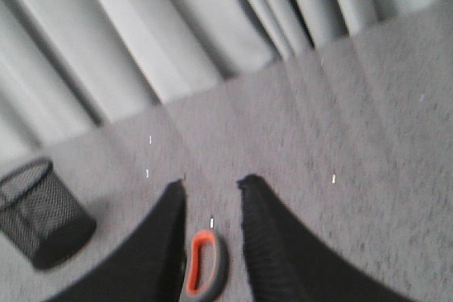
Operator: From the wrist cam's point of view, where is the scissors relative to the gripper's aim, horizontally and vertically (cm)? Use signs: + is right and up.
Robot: (-0.3, -17.0)
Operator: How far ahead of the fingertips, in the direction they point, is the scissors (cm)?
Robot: 13.3
